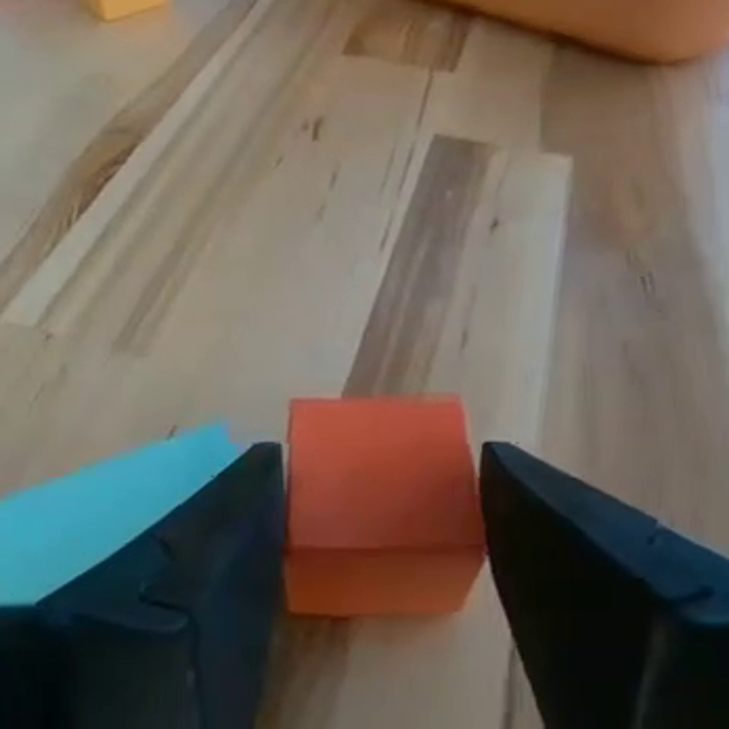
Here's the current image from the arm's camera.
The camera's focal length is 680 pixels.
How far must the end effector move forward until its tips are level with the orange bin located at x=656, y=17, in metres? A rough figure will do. ~0.16 metres
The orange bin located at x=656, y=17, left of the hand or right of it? Right
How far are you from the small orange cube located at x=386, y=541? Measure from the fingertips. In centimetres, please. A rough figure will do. ~1 centimetre
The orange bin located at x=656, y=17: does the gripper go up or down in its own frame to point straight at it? Up
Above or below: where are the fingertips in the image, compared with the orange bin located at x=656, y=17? Below
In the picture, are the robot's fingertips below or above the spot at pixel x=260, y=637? Above
